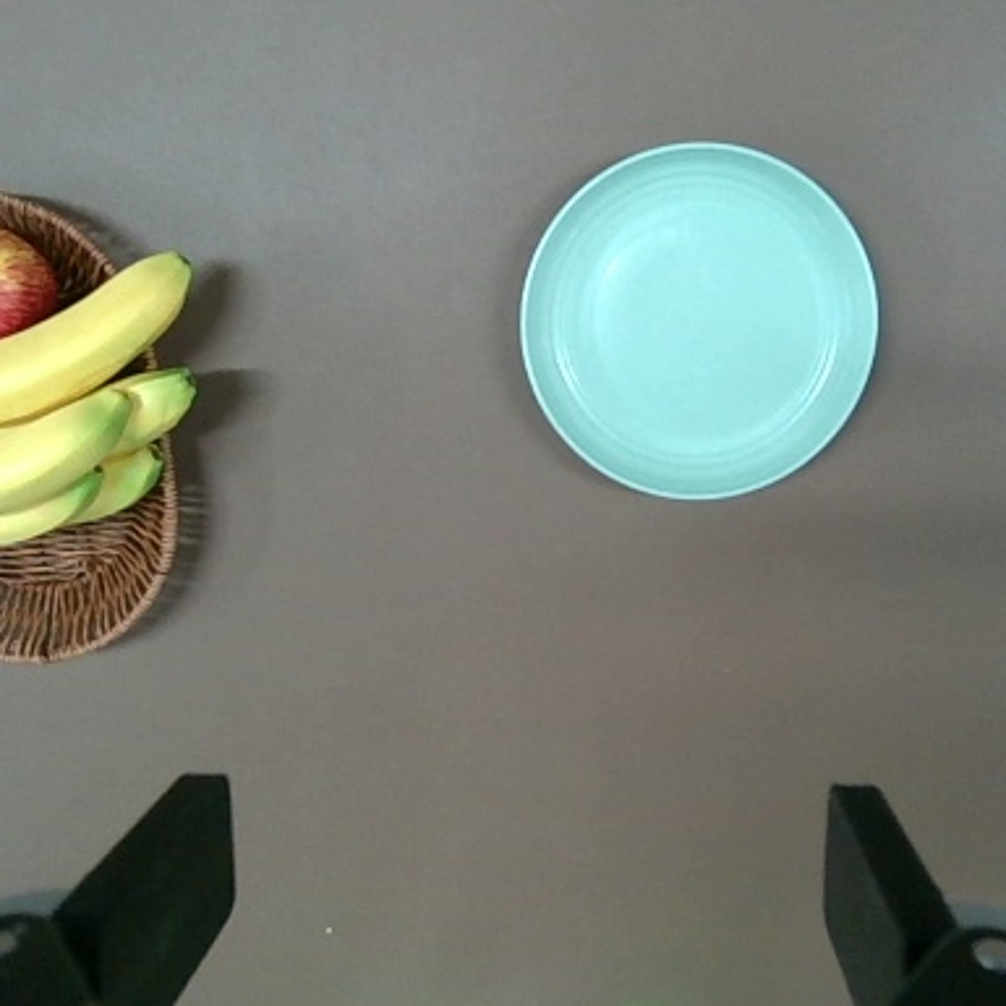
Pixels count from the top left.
- Suppose the picture is shown in a mirror. Does the plate at pixel (698, 296) then appear on the right? Format: JSON
- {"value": "no"}
- Where should a robot be, left or right of the brown wicker basket at pixel (53, 597), to push it away from the side edge of the picture it's nearest? Format: JSON
- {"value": "left"}
